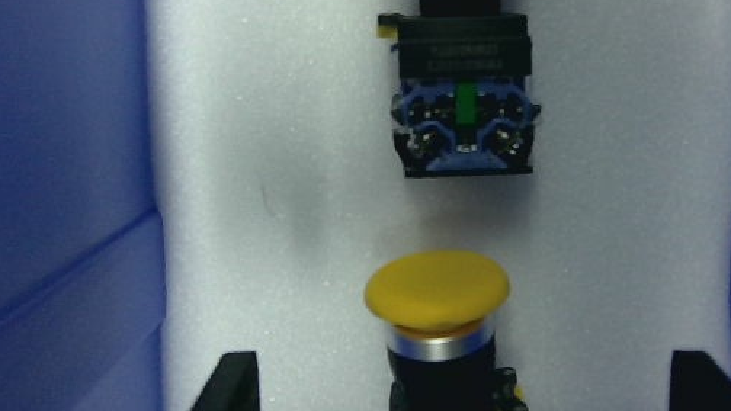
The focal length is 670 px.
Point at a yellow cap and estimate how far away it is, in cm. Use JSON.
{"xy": [432, 291], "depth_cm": 17.4}
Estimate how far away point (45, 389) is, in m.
0.140
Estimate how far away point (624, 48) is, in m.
0.192
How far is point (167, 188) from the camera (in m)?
0.196
